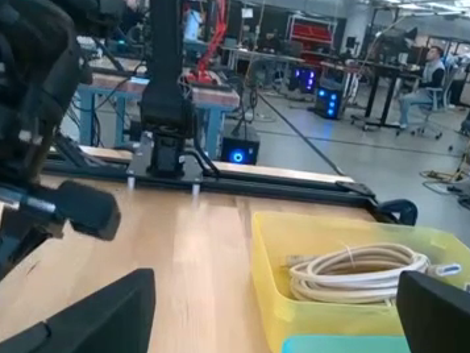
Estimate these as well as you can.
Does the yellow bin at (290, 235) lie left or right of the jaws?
right
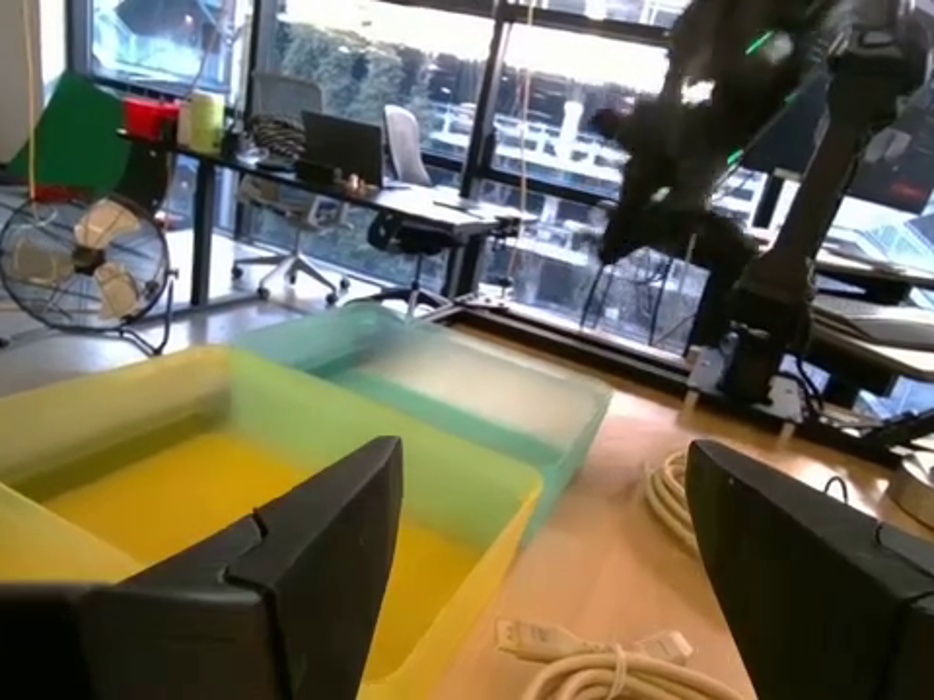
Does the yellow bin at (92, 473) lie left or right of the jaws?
left
